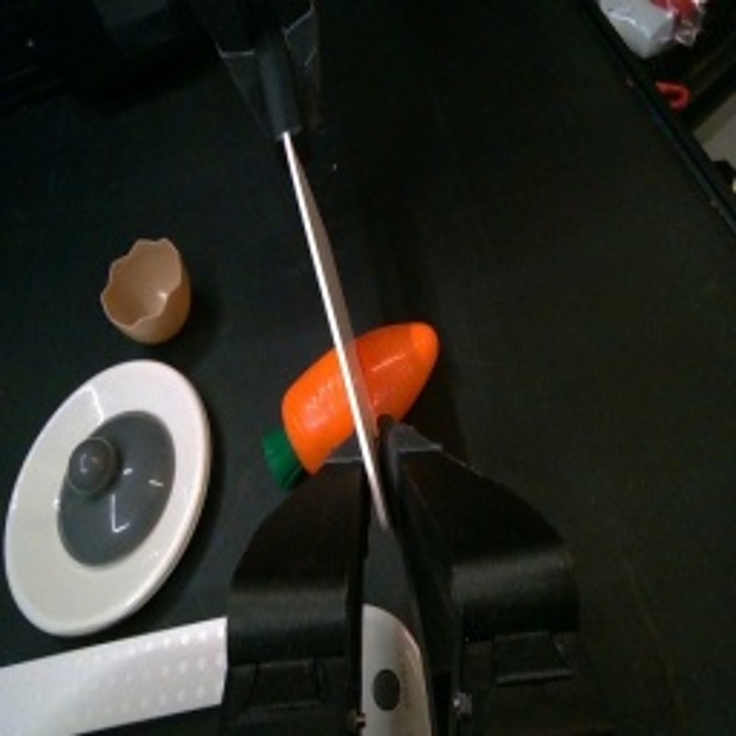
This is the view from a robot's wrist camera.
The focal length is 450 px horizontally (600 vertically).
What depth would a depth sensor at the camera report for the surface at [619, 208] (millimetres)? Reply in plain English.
It's about 238 millimetres away.
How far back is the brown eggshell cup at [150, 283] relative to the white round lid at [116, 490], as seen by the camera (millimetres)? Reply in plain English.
Estimated 56 millimetres.
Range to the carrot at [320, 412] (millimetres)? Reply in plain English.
The camera is 181 millimetres from the carrot at [320, 412].
